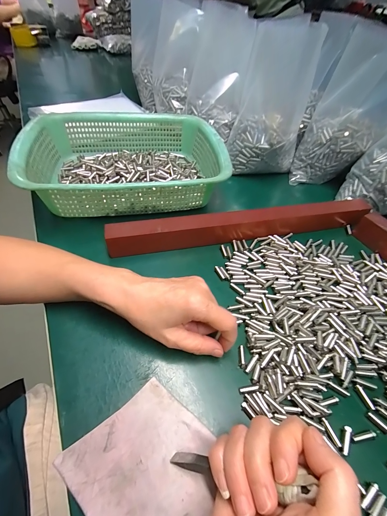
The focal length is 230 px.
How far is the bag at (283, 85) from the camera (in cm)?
40.6
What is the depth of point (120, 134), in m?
0.340
